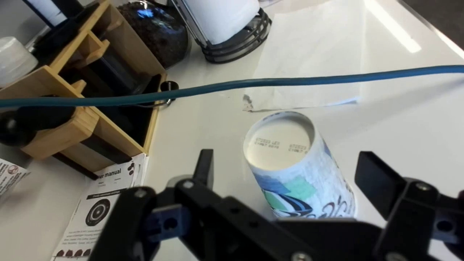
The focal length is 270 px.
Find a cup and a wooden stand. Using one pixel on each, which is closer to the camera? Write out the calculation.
Cup: pixel (302, 182), depth ≈ 20.0 cm
Wooden stand: pixel (68, 140), depth ≈ 36.4 cm
Compare the depths: 20.0 < 36.4
Closer: cup
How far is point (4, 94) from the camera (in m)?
0.35
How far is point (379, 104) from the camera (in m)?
0.33
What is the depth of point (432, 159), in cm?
26.0
